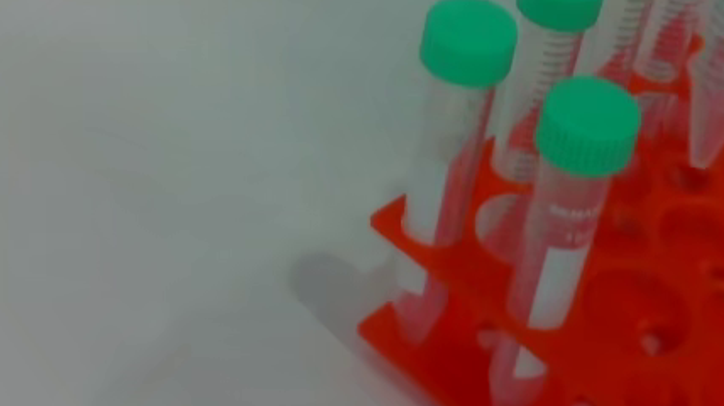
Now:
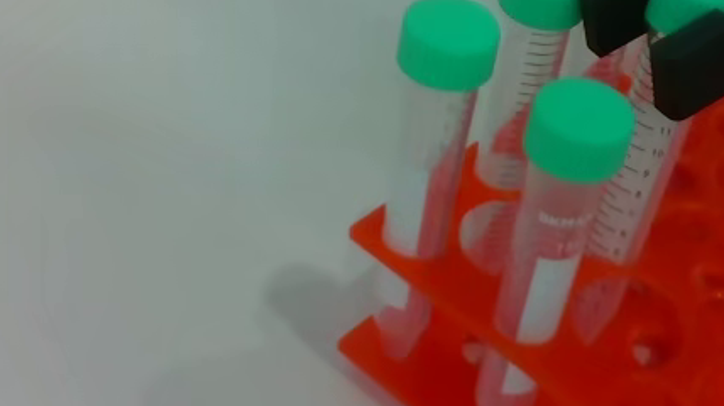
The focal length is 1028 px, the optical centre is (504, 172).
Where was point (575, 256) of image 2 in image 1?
[585, 246]
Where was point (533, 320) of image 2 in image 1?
[544, 307]
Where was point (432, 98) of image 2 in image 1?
[451, 94]
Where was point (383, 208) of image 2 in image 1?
[403, 198]
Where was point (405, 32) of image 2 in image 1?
[427, 31]
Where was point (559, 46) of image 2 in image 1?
[573, 47]
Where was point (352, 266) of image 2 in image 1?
[371, 255]
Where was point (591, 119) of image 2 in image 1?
[602, 115]
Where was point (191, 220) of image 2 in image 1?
[219, 209]
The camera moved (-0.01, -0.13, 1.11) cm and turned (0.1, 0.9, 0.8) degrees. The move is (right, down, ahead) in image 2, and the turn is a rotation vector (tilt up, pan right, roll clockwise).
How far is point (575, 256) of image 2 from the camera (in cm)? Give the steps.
Same point in image 1: (585, 246)
Lens distortion: small
Without the rotation = (585, 246) rotated by (-0.1, -0.9, -0.8) degrees = (570, 247)
Parallax in y = 247 − 256 = -9 px, too small to triangulate
Estimated depth ≈ 21.5 cm
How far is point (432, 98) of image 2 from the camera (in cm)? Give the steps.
Same point in image 1: (451, 94)
Lens distortion: small
Without the rotation = (451, 94) rotated by (-0.1, -0.9, -0.8) degrees = (434, 97)
Parallax in x = 434 − 432 = 2 px, too small to triangulate
Estimated depth ≈ 21.1 cm
